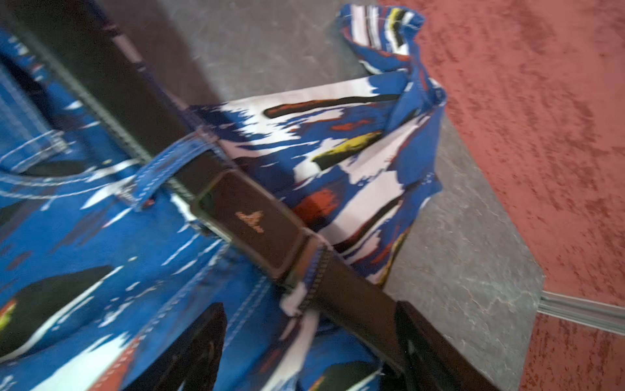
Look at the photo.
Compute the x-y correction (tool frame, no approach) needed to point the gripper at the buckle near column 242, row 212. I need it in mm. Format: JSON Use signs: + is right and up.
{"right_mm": -48, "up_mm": 8}
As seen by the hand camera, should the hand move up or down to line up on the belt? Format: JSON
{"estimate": "up"}
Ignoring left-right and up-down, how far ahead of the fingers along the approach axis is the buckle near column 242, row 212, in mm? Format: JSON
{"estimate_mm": 68}
